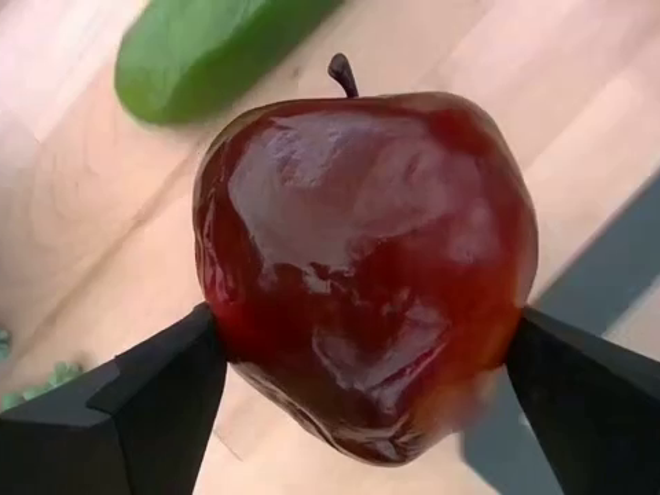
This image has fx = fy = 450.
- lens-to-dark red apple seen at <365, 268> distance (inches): 3
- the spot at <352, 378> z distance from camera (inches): 3
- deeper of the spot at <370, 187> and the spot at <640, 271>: spot at <640, 271>
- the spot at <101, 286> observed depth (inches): 7
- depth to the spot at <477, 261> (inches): 3
